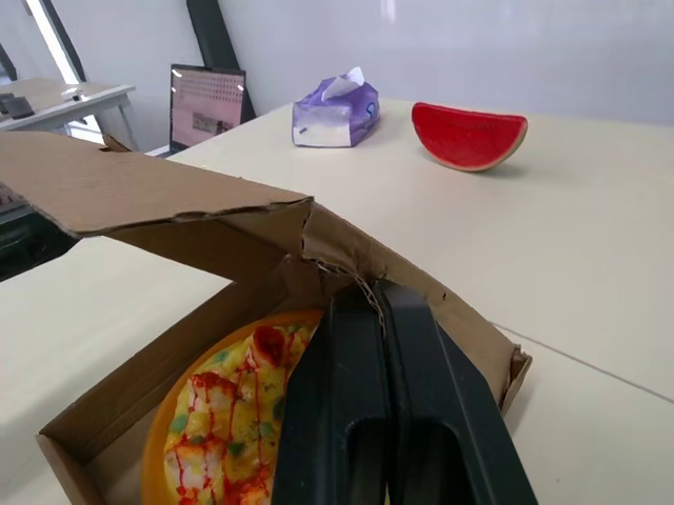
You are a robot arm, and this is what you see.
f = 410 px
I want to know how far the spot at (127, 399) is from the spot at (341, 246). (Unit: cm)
23.4cm
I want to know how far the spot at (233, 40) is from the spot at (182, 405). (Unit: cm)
106.6cm
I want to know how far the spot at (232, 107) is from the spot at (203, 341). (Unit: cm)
78.6cm
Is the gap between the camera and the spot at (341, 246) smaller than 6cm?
No
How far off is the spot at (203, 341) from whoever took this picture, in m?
0.286m
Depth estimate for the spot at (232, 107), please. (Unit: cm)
94.5cm
